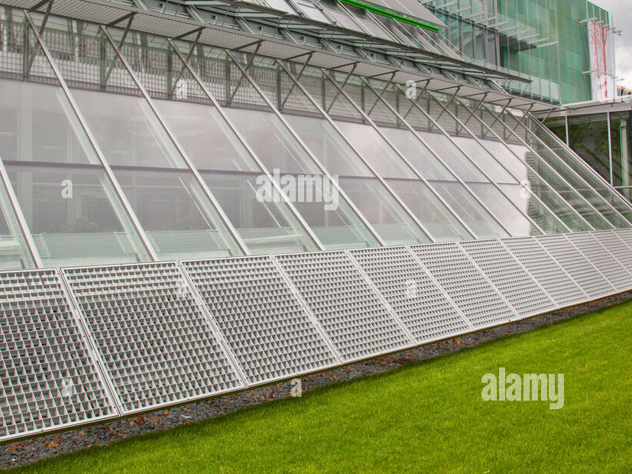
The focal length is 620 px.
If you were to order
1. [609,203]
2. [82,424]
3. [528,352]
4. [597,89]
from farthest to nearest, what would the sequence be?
[597,89]
[609,203]
[528,352]
[82,424]

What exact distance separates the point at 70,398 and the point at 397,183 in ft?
26.9

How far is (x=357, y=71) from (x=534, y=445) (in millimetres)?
10231

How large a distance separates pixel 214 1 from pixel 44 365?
8260mm

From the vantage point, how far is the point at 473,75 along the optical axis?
1905 cm

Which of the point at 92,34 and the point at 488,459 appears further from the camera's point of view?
the point at 92,34

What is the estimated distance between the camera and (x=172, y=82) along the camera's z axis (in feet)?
35.1

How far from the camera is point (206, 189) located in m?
8.88

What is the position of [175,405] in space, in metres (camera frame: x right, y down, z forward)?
(-1.33, 1.59, 5.83)

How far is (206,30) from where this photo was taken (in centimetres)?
1093

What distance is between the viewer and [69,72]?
946 cm

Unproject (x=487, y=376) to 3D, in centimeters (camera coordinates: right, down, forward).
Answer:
(209, 170, 766)

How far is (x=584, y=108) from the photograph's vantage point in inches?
928

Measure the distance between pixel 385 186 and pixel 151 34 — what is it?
5022mm

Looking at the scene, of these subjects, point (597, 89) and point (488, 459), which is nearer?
point (488, 459)

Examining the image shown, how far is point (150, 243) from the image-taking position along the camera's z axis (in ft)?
25.0

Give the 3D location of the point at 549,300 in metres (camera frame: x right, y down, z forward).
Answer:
(4.10, 1.11, 11.04)

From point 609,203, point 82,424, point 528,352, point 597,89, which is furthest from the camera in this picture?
point 597,89

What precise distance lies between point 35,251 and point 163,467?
289cm

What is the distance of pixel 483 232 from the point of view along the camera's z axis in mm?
12406

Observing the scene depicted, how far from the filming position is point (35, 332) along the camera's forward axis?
5.83 metres

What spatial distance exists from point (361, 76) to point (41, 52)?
7499 mm

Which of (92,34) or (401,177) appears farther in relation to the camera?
(401,177)
